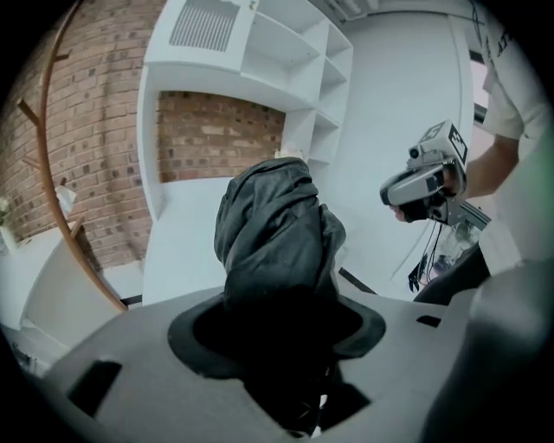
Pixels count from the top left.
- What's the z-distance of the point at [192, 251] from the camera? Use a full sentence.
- The camera sees the point at [192, 251] at a depth of 301 mm.
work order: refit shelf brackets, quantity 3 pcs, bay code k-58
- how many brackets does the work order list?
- the work order lists 3 pcs.
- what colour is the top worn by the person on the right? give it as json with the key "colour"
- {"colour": "white"}
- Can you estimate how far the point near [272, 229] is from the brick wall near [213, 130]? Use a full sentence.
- Measured point to point, the brick wall near [213, 130] and the point near [272, 229] are 761 mm apart.
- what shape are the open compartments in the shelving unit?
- roughly rectangular
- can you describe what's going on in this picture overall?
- it's a fisheye view of a room with white furniture and exposed brick, with a bundle of dark fabric in the middle. on the right, someone in a white top is holding a handheld device with black-and-white square markers on it. a wooden stand with pegs is on the left.
